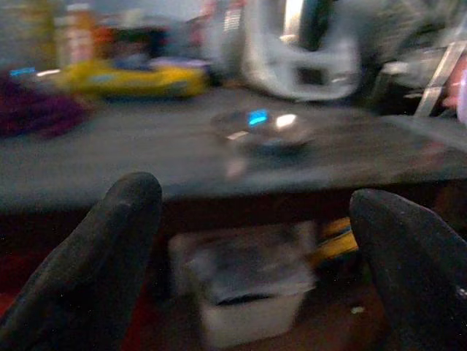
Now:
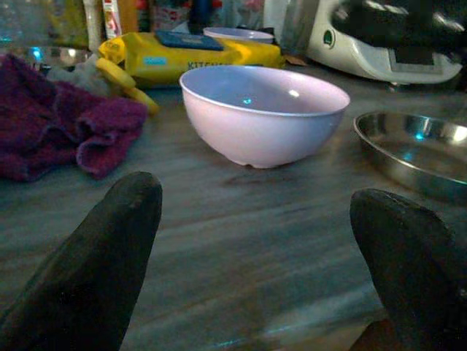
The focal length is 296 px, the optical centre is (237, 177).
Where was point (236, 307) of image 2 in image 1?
[93, 181]
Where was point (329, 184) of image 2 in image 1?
[184, 146]
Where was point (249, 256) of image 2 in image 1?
[112, 168]
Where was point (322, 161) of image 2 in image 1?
[190, 137]
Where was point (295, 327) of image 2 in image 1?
hidden
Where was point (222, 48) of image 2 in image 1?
[155, 72]
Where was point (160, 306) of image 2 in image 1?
[57, 178]
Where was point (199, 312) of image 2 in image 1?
[74, 181]
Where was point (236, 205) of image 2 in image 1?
[119, 151]
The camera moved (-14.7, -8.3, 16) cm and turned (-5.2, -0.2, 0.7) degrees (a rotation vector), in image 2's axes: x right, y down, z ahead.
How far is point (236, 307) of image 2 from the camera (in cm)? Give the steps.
Match in image 1: (93, 181)
Lens distortion: small
With the camera's turn undone = (93, 181) rotated by (5.2, 0.2, -0.7) degrees = (94, 156)
Shift in y = 156 − 307 = -151 px
Pixels from centre = 156 − 177 = -21 px
Depth = (focal length × move down − pixels from centre × move ahead) / shift = (296 × (-8.3) − (-21) × 16) / (-151) = (-2456.8 − (-336)) / (-151) = -2120.8 / (-151) = 14.0 cm
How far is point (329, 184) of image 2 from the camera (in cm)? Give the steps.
Match in image 1: (184, 146)
Lens distortion: small
With the camera's turn undone = (184, 146) rotated by (5.2, 0.2, -0.7) degrees = (184, 119)
Shift in x = 184 − 329 = -145 px
Pixels from centre = 184 − 237 = -53 px
Depth = (focal length × move right − pixels from centre × move ahead) / shift = (296 × (-14.7) − (-53) × 16) / (-145) = (-4351.2 − (-848)) / (-145) = -3503.2 / (-145) = 24.2 cm
